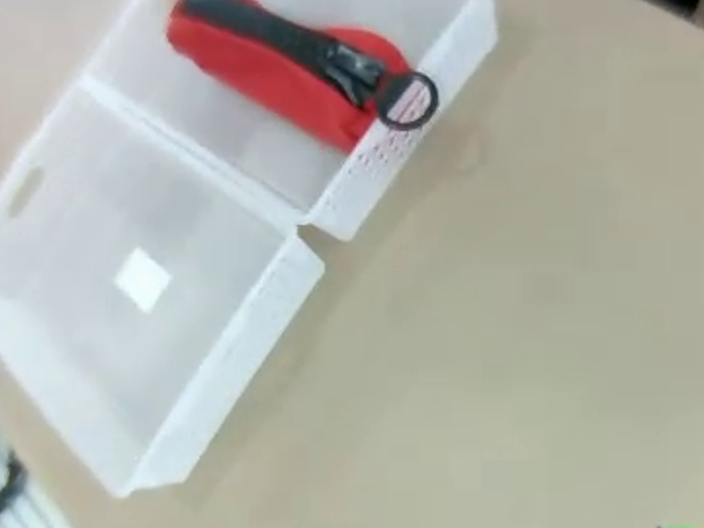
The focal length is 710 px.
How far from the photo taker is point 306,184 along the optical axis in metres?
0.54

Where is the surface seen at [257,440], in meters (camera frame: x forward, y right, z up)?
(0.493, -0.069, -0.124)

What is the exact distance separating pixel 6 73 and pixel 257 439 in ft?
1.82

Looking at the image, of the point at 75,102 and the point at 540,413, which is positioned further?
the point at 75,102

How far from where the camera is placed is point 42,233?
0.62 meters

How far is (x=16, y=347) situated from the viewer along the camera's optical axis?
0.54 m

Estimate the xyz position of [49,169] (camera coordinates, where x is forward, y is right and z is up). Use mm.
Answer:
(595, -270, 89)

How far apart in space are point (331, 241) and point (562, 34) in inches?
9.04

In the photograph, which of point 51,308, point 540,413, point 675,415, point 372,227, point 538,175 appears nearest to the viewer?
point 675,415

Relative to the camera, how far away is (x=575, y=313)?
434 mm

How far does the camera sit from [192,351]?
53.4 cm

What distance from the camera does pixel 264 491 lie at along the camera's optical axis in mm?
480

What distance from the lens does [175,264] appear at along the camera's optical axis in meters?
0.56

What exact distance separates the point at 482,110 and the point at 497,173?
5.2 cm

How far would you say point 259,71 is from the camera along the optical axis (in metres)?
0.51

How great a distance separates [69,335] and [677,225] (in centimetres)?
49.3

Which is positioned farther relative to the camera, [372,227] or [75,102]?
[75,102]

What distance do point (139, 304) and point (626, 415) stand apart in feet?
1.26

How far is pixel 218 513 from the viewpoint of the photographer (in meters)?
0.49

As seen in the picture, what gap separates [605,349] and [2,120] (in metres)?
0.67

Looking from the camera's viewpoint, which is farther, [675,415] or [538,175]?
[538,175]

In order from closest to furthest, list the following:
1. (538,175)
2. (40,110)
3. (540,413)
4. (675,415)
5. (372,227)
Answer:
(675,415) → (540,413) → (538,175) → (372,227) → (40,110)

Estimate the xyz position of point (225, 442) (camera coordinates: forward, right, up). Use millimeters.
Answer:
(503, -94, -128)
